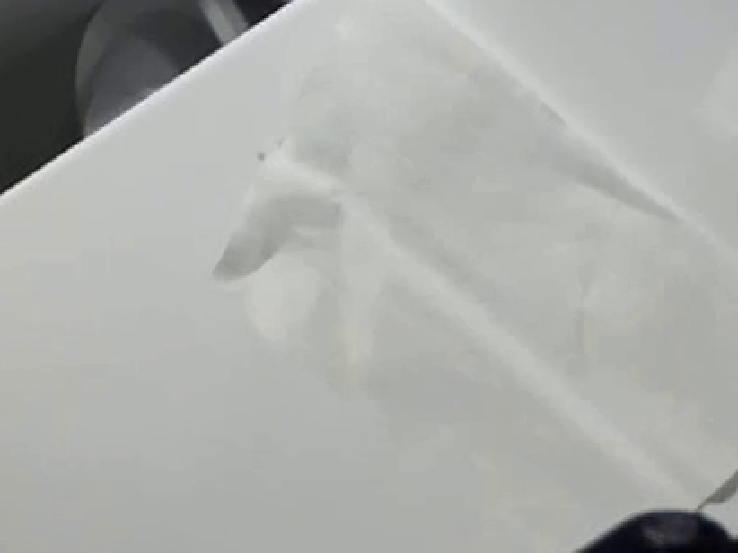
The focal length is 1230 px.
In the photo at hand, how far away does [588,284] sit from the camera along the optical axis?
40.3 cm

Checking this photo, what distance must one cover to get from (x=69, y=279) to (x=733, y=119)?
0.298 m

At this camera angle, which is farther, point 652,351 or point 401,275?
point 401,275

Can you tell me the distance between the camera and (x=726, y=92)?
0.352m

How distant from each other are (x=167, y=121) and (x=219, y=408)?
120 mm

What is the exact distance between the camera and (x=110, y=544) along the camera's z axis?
23.48 inches

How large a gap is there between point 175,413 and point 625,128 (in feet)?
0.818

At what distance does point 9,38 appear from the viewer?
71.8cm

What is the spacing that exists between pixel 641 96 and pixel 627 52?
1.4cm

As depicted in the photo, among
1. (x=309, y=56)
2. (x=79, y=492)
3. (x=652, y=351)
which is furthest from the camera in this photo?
(x=79, y=492)

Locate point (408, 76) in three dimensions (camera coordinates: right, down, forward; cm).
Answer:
(1.4, -6.6, 40.9)

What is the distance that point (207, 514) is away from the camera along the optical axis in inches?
21.70

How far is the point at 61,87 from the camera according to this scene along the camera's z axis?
0.784 meters

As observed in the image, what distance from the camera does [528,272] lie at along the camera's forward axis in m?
0.414

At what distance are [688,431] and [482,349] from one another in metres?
0.079

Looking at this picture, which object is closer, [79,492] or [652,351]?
[652,351]

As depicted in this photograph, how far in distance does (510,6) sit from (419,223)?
0.283 feet

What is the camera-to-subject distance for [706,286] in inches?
14.93

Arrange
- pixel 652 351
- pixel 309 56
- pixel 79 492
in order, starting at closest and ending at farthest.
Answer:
pixel 652 351
pixel 309 56
pixel 79 492

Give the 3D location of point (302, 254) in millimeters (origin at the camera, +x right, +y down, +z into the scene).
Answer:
(-22, -8, 465)

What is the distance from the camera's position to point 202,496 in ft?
1.799

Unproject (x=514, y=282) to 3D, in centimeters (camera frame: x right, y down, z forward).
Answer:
(5.0, 0.2, 41.8)
